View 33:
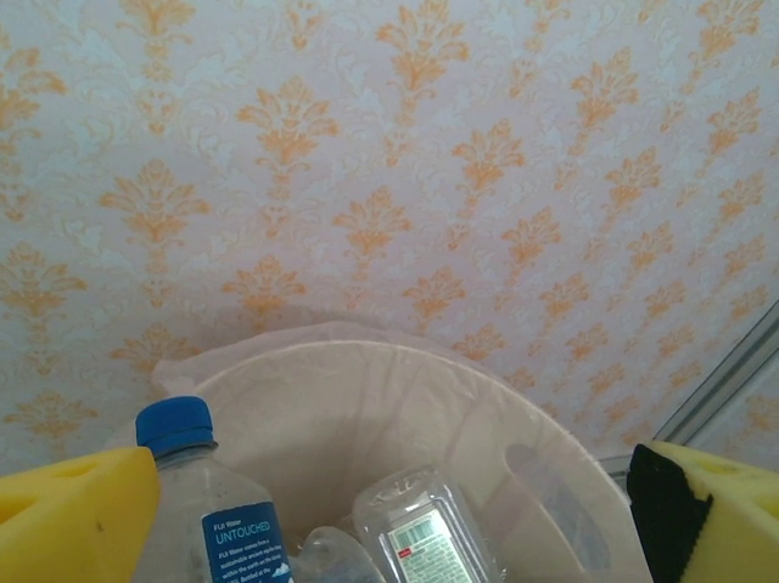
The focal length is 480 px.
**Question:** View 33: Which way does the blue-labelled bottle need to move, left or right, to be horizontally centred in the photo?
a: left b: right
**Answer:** b

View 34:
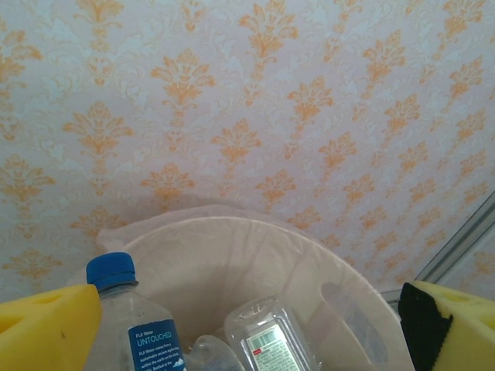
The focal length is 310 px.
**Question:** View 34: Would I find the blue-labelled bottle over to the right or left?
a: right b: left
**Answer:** b

